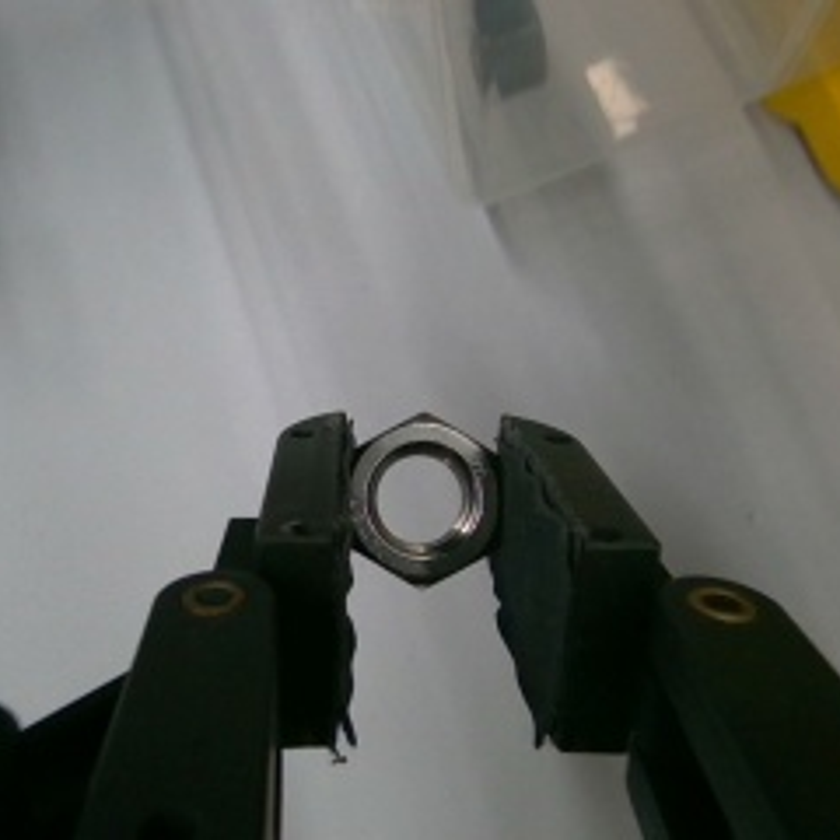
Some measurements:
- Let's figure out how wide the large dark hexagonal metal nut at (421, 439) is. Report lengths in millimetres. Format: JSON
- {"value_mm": 19}
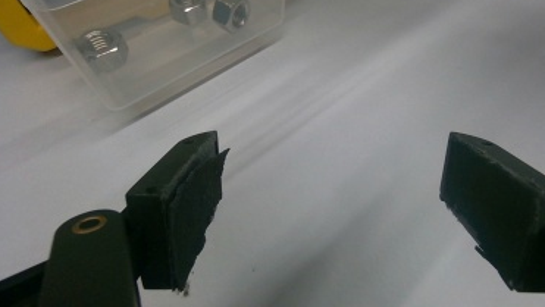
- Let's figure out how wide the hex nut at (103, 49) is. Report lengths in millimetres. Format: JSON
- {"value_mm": 20}
